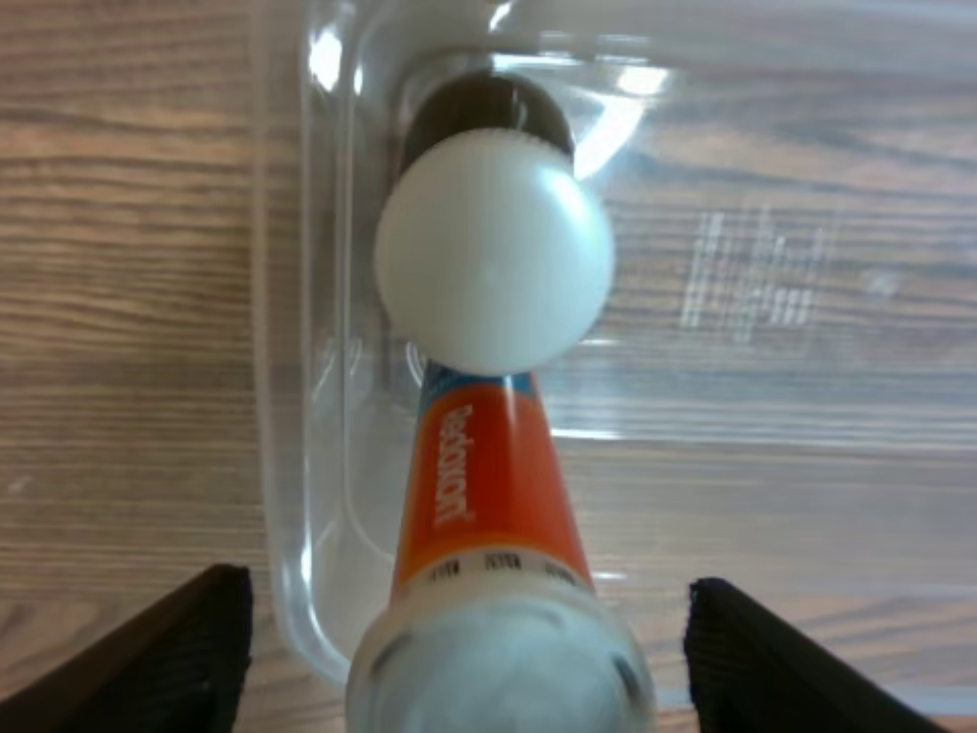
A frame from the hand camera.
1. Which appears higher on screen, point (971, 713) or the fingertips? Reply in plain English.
In the picture, the fingertips appear higher than point (971, 713).
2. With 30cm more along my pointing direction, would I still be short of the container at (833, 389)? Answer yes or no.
No.
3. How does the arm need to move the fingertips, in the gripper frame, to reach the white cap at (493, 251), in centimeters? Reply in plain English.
The white cap at (493, 251) is 0.4cm right, 5.1cm up and 0.3cm forward.
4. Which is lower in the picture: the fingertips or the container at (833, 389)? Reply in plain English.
The fingertips are lower in the picture.
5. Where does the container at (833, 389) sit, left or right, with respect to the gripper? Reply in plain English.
From what I can see, right.
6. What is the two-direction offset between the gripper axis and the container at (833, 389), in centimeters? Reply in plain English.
The in-plane displacement from the gripper axis to the container at (833, 389) amounts to 11.9cm right and 2.8cm down.
